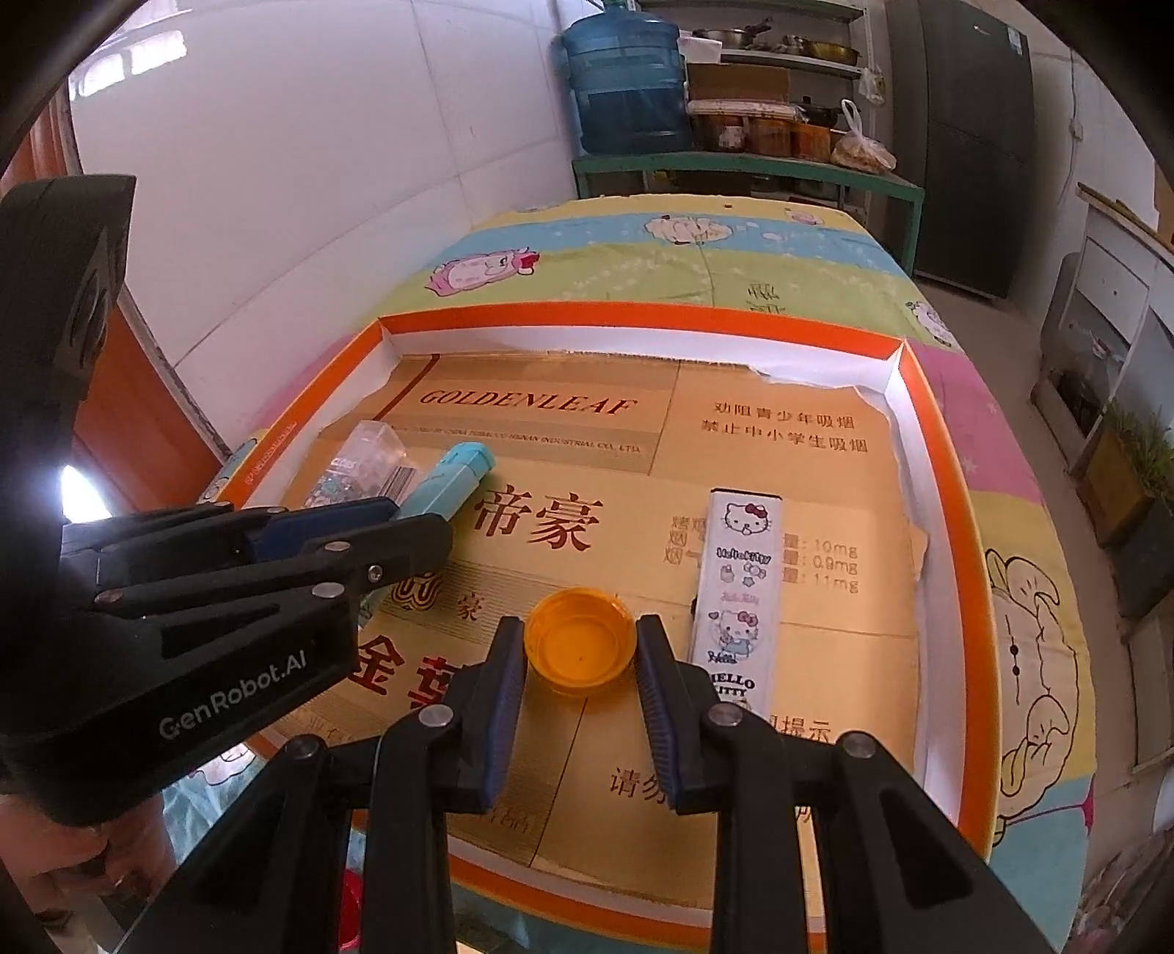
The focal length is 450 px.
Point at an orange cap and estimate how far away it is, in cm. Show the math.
Pixel: (580, 634)
Opposite edges: (541, 676), (618, 599)
Apparent size = √((618 - 541)² + (676 - 599)²) = 109 px
Physical size ≈ 3.0 cm
Depth = focal length · physical size / apparent size = 450 · 3.0 / 109 = 12.4 cm
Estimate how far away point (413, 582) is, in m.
0.154
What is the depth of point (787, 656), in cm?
11.9
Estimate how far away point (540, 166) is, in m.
0.663
